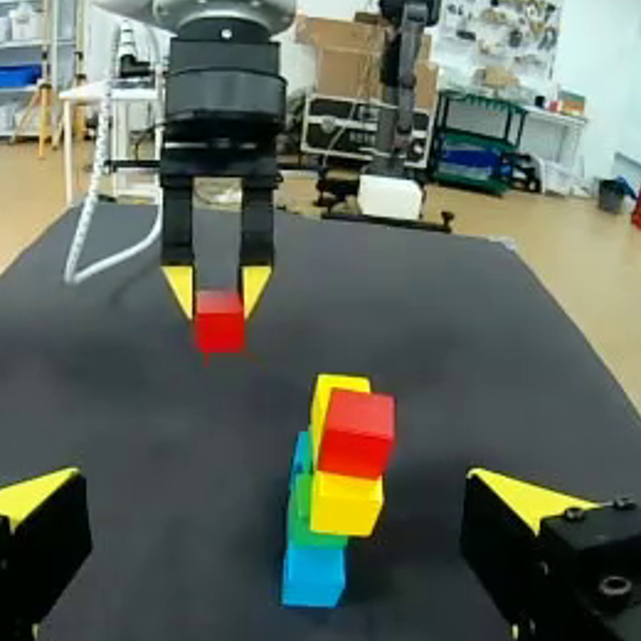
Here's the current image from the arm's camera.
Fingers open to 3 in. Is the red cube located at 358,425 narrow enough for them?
yep
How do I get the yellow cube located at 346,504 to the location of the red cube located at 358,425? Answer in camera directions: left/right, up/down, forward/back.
right 0.2 in, up 1.5 in, back 0.1 in
